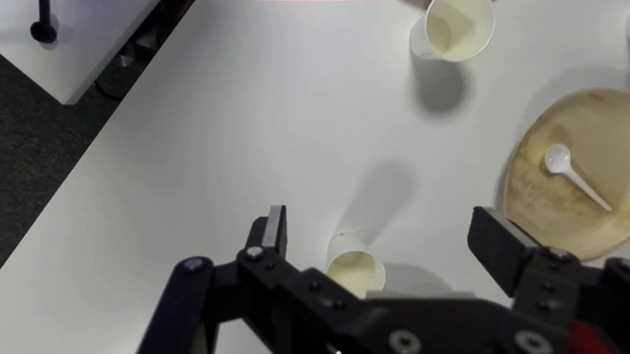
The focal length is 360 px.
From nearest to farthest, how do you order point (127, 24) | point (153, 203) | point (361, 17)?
1. point (127, 24)
2. point (361, 17)
3. point (153, 203)

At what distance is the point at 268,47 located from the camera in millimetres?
456

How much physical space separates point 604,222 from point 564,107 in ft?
0.633

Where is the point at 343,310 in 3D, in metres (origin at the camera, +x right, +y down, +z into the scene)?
(0.007, 0.031, 0.084)

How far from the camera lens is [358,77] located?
0.473 meters

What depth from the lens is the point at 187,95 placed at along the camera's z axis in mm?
462

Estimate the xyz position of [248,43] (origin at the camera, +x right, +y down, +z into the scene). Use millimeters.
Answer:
(-84, -170, 454)

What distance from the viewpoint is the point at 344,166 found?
0.499m

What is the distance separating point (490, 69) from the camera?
1.586 ft

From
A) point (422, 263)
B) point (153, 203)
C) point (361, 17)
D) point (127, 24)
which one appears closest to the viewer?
point (127, 24)

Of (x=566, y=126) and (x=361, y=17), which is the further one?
(x=566, y=126)

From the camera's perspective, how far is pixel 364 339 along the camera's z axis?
0.244ft

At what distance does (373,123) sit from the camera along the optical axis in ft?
1.602

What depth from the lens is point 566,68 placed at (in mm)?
491

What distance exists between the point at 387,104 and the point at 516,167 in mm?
204

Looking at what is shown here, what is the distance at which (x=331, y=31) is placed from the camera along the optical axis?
1.500ft

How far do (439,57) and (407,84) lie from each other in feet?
0.252

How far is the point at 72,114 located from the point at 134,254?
97.5cm

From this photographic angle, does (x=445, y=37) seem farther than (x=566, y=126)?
No

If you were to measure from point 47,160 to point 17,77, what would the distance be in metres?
0.284

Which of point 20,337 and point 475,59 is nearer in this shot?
point 475,59

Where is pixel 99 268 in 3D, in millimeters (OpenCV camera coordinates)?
(-305, 127, 508)

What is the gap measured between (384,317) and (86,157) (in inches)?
19.89
